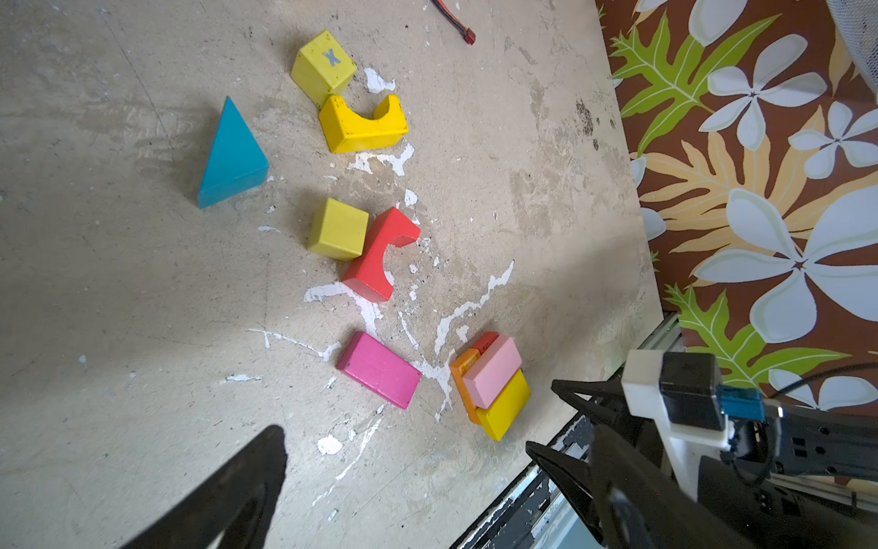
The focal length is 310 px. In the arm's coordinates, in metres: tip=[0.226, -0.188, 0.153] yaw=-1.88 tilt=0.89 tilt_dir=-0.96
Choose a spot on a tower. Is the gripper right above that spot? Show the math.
Tower: at (492, 380)
Spot straight below the gripper: (306, 389)
Gap right in the image ≈ 0.148 m
Gap up in the image ≈ -0.004 m
Image right, in the arm's axes = (cos(yaw), sin(yaw)) = (cos(-1.88), sin(-1.88)) = (-0.304, -0.953)
Image up, in the arm's axes = (-sin(yaw), cos(yaw)) = (0.953, -0.304)
Move = gap right * image right + gap up * image up = 0.148 * (-0.304, -0.953) + (-0.004) * (0.953, -0.304) = (-0.049, -0.140) m
Target = tip + move = (0.226, -0.188) + (-0.049, -0.140) = (0.177, -0.328) m
Length of the move = sqrt((-0.049)^2 + (-0.140)^2) = 0.148 m
Lined up (within 0.02 m)? 0.148 >= 0.02, so no
